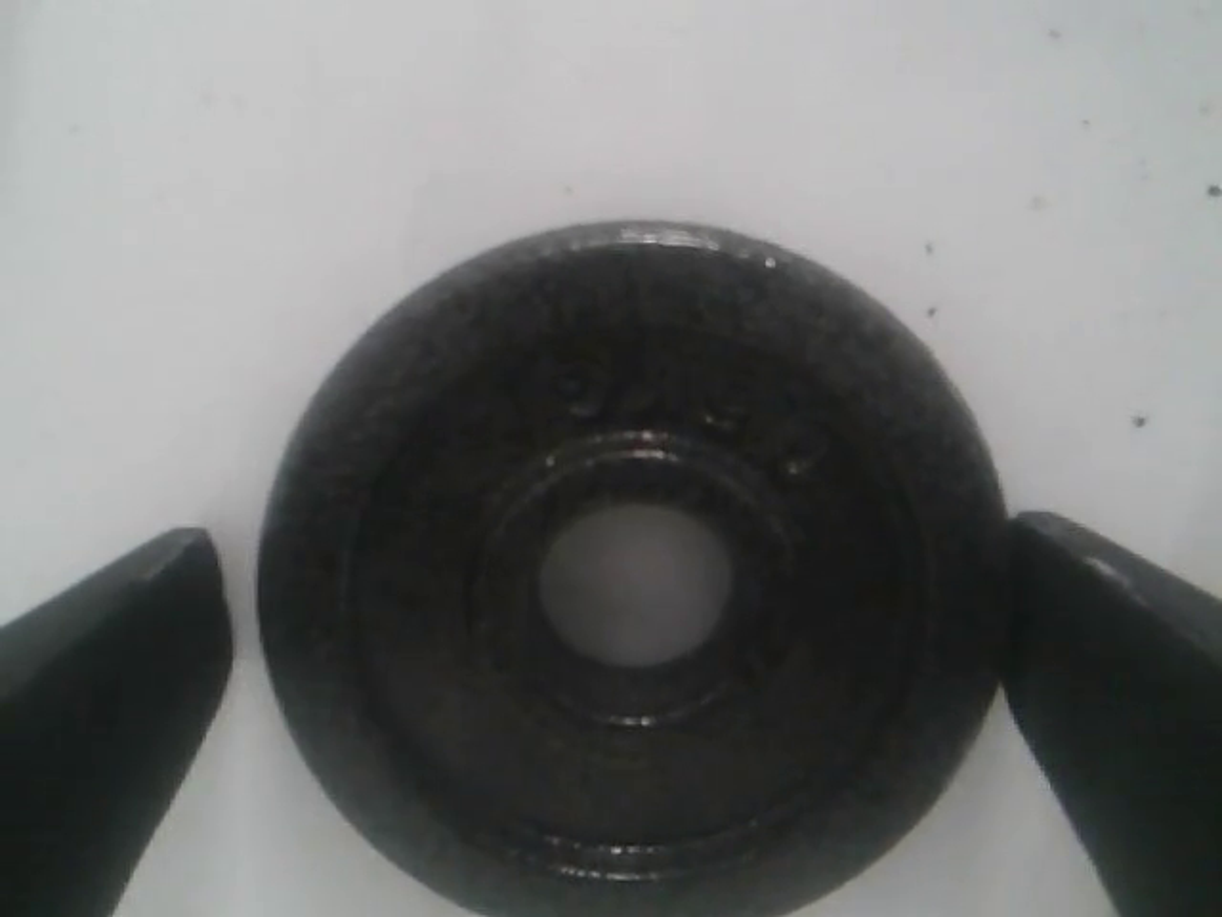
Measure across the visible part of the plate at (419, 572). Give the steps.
Physical size ≈ 9.6 cm
Edges: (258, 569), (997, 569)
Apparent size = 997 − 258 = 739 px
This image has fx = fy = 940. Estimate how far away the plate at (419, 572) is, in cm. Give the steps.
Depth = focal length × physical size / apparent size = 940 × 9.6 / 739 = 12.2 cm
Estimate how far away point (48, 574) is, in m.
0.136
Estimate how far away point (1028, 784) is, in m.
0.141
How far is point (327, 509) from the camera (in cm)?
12.2
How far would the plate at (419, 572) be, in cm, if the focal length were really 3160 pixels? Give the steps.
Depth = focal length × physical size / apparent size = 3160 × 9.6 / 739 = 41.1 cm
